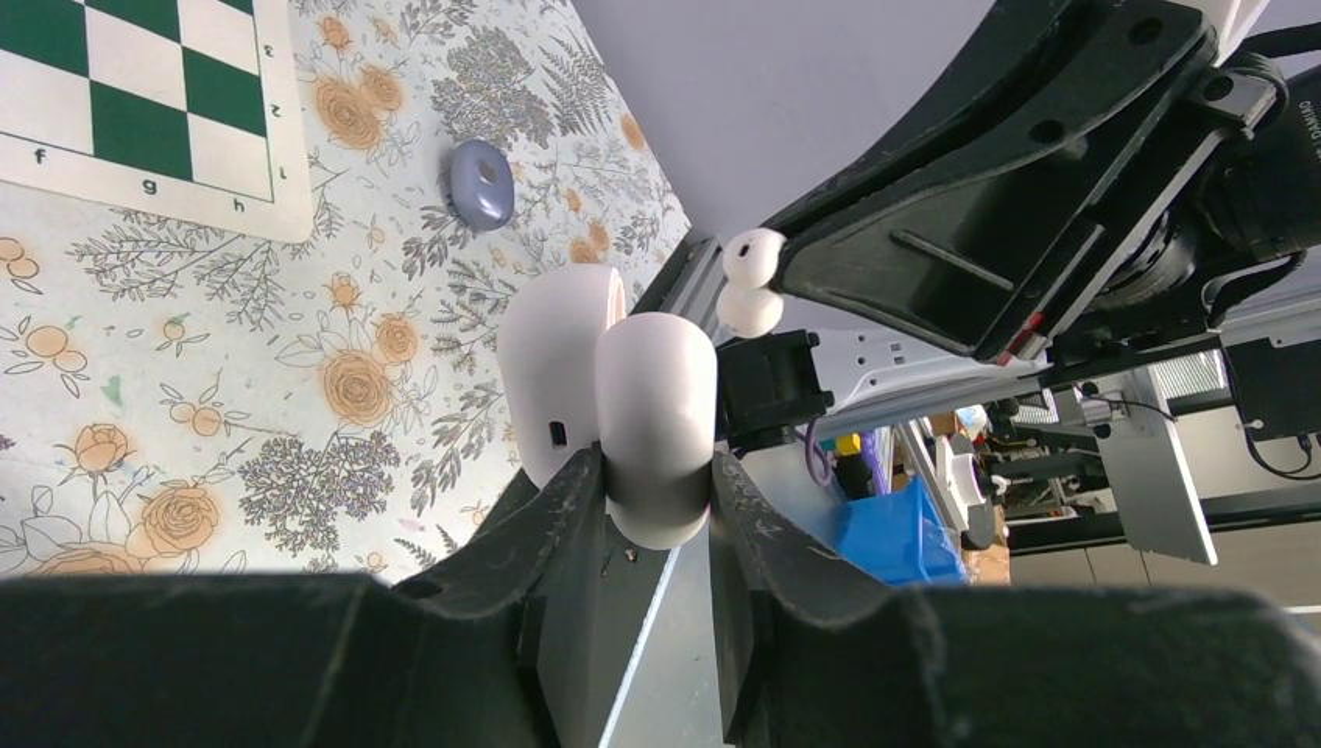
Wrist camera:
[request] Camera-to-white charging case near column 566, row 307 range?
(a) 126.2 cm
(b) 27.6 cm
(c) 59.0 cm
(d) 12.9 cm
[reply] d
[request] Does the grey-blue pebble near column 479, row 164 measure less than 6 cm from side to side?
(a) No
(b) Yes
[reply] b
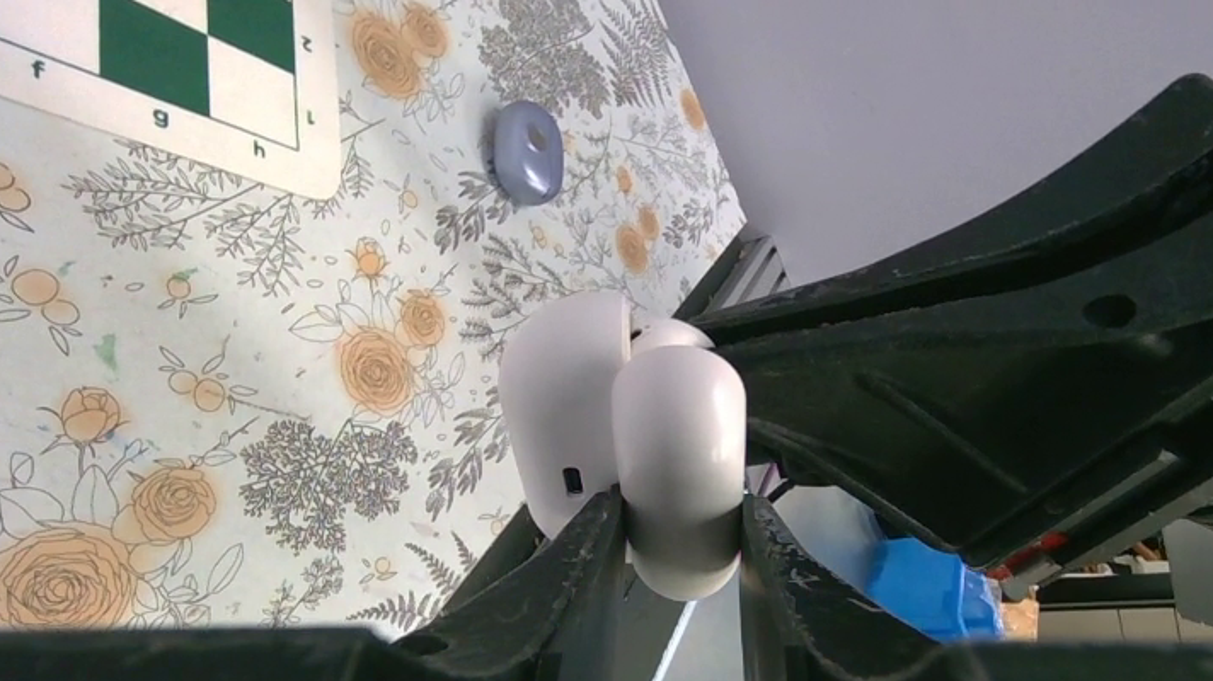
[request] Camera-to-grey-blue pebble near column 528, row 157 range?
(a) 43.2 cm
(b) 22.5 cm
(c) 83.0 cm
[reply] a
